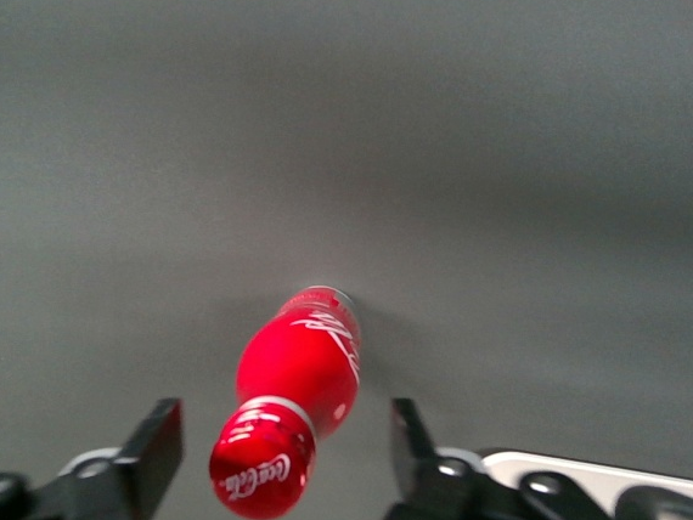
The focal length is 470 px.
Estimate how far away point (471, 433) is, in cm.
30.1
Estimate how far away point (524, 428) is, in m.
0.30
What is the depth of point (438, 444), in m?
0.30
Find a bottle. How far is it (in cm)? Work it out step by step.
Pixel: (297, 374)
Edges: (237, 376), (337, 426)
Size in pixels = √((337 - 237)² + (426 - 376)²) = 112 px
Physical size ≈ 3.8 cm
Distance from the camera = focal length · physical size / size in pixels = 470 · 3.8 / 112 = 15.9 cm
